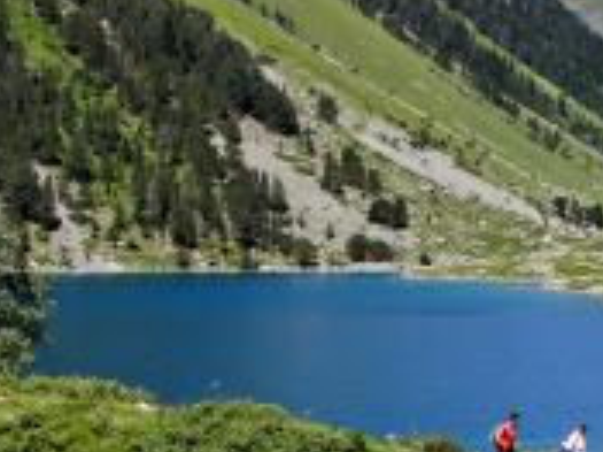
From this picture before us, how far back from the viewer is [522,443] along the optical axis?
72817 mm

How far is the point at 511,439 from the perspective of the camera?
142 feet

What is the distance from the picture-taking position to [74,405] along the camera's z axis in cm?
4194

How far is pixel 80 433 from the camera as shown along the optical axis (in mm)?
39217

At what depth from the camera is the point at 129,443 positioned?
3891cm

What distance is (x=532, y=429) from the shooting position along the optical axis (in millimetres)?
77896
